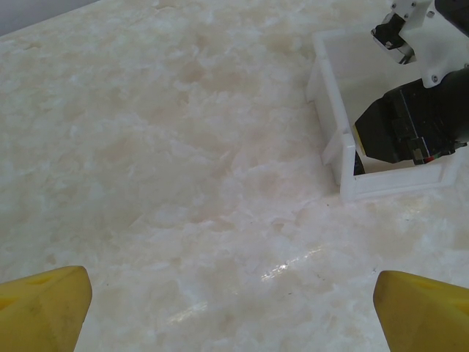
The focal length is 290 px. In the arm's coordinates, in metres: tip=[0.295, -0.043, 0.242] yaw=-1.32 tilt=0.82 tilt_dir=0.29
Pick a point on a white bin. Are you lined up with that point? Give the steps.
White bin: pixel (352, 73)
Spot straight below the gripper: (240, 288)
Offset right in the image: about 0.150 m
Offset up in the image: about 0.263 m
Image right, in the arm's axes = (cos(yaw), sin(yaw)) = (cos(-1.32), sin(-1.32)) = (0.248, -0.969)
Image up, in the arm's axes = (-sin(yaw), cos(yaw)) = (0.969, 0.248)
Move = offset right * image right + offset up * image up = 0.150 * (0.248, -0.969) + 0.263 * (0.969, 0.248) = (0.292, -0.080) m
Goal = tip + move = (0.295, -0.043) + (0.292, -0.080) = (0.587, -0.123) m
Distance to move = sqrt(0.292^2 + (-0.080)^2) = 0.303 m
Lined up (within 0.02 m)? 0.303 >= 0.02, so no
